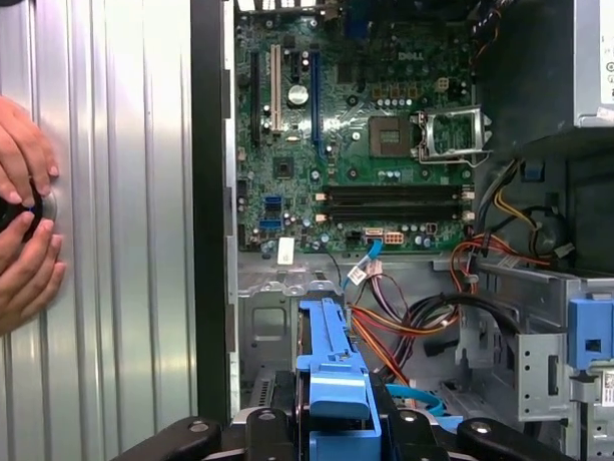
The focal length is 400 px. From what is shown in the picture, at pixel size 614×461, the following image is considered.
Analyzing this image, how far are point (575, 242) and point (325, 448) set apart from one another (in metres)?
0.41

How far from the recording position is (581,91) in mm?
272

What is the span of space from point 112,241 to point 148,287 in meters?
0.06

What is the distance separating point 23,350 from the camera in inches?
16.53

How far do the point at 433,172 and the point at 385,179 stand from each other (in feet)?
0.17

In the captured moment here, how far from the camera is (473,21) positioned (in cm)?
40.8

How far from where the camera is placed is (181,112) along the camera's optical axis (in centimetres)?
42.2

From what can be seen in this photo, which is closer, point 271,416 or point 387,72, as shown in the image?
point 271,416

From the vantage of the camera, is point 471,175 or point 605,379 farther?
point 471,175

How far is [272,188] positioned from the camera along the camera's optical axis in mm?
407

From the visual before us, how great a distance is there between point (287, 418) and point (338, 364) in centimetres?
3.3

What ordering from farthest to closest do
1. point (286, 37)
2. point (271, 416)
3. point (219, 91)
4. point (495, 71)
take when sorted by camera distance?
point (286, 37) > point (495, 71) > point (219, 91) > point (271, 416)

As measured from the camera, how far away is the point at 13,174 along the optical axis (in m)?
0.37

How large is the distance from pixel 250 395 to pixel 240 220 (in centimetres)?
17.1

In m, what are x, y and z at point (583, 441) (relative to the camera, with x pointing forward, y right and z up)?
(0.273, 0.194, -0.148)

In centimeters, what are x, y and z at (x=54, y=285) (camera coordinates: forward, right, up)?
(41.1, -26.6, -5.7)

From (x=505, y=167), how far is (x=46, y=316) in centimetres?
51.5

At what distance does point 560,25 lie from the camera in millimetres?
285

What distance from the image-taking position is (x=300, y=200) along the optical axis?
1.336 ft

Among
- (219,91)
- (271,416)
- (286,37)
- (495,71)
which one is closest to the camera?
(271,416)

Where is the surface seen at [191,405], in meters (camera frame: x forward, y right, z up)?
(0.428, -0.126, -0.191)

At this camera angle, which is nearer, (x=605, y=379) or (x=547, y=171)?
(x=605, y=379)

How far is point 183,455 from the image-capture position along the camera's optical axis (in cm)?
9.3
